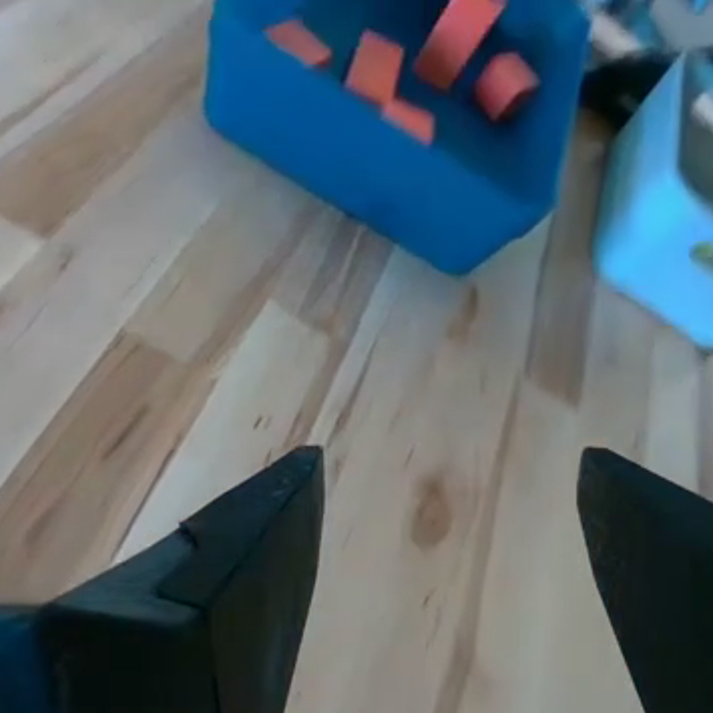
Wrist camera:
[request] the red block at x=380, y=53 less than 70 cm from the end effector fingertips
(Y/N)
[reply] Y
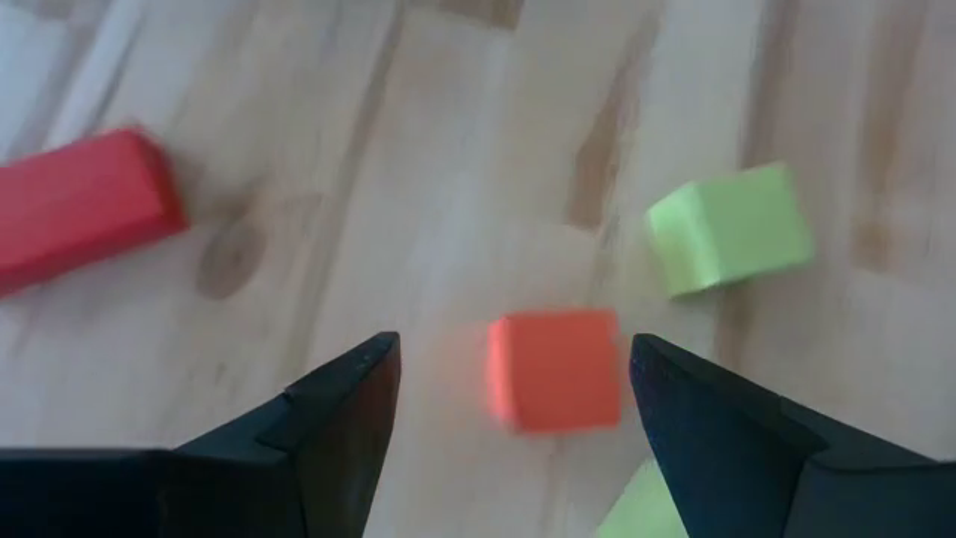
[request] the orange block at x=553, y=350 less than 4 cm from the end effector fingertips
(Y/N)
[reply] Y
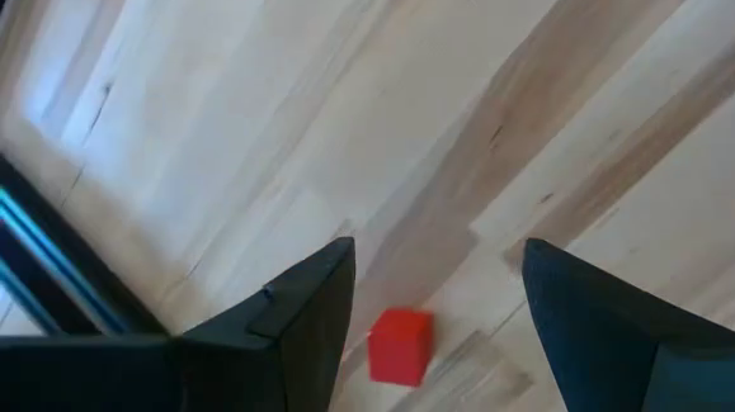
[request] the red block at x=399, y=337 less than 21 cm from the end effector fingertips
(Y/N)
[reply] Y
